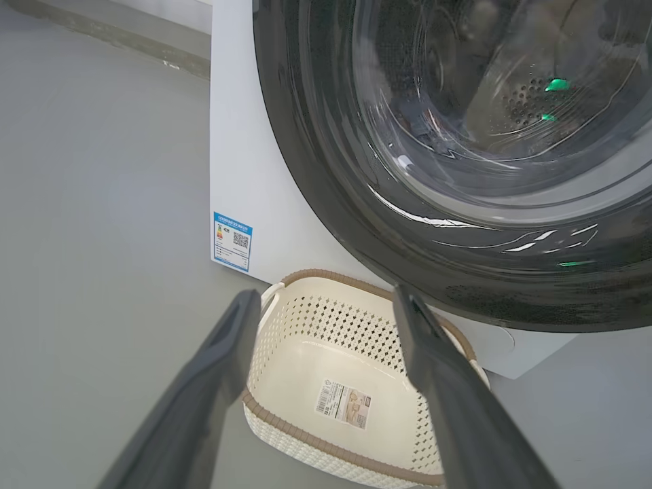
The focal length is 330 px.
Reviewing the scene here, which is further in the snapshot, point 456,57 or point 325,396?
point 325,396

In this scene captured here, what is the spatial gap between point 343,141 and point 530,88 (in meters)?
0.189

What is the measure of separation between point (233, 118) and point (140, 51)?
1012 mm

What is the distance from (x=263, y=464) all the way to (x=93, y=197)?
1.867 feet

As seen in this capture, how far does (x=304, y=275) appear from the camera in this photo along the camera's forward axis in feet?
1.505

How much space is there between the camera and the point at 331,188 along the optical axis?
37.6 centimetres

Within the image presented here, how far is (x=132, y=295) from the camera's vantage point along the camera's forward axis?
52.3 cm

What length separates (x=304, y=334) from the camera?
0.533 m

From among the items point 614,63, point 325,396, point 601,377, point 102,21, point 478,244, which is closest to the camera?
point 614,63

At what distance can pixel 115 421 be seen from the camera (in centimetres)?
40.6

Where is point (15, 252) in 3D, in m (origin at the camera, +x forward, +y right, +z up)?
(0.525, -0.498, -0.013)

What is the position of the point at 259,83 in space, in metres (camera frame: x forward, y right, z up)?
(0.329, -0.067, 0.162)

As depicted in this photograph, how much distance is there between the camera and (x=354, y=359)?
0.536 m

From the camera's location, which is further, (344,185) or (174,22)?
(174,22)

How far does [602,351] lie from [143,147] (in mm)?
1136

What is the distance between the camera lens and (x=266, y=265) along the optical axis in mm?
547

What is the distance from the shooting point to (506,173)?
0.358m

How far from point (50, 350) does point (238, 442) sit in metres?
0.279

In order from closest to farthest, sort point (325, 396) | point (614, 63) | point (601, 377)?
point (614, 63) < point (325, 396) < point (601, 377)

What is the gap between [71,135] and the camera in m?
0.748

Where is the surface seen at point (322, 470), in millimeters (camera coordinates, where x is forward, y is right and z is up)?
(416, -5, -282)

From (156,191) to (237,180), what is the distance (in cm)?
34.2

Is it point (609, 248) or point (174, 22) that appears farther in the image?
point (174, 22)
